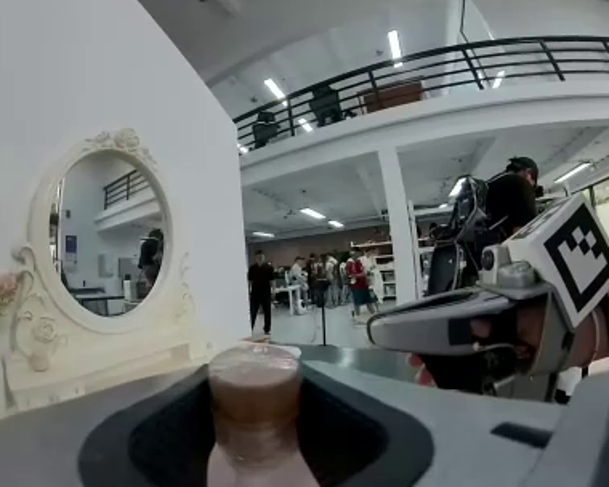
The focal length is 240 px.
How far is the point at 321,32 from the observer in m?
3.680

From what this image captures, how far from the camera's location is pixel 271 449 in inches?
3.60

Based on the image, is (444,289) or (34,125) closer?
(34,125)

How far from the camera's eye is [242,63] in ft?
12.806

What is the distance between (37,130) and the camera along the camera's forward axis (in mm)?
392

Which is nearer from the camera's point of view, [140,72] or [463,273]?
[140,72]

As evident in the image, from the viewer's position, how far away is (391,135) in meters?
2.816

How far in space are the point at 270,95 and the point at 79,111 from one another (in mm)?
5148

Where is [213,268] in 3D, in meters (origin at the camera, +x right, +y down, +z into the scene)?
(-0.431, 0.121, 1.104)

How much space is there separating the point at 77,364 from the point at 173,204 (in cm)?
68.4

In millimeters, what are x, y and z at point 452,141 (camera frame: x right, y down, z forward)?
(1812, -1192, 2709)

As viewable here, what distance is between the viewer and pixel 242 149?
142.67 inches

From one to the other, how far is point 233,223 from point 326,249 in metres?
3.881

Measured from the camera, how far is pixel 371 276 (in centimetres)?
379.8

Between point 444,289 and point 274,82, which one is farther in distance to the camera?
point 274,82

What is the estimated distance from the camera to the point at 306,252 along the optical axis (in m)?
5.095

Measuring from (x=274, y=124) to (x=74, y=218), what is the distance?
3478 millimetres

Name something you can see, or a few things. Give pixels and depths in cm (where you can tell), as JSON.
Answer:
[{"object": "small bottle", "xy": [260, 479]}, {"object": "brownish cap", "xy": [257, 383], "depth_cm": 7.7}]
